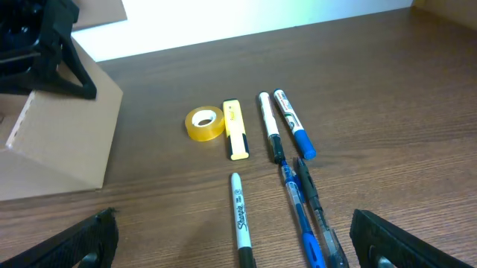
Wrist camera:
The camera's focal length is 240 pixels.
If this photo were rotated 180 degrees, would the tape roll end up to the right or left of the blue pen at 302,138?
right

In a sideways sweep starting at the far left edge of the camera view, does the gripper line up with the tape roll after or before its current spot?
before

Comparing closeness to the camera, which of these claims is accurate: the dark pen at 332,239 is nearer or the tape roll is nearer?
the dark pen is nearer

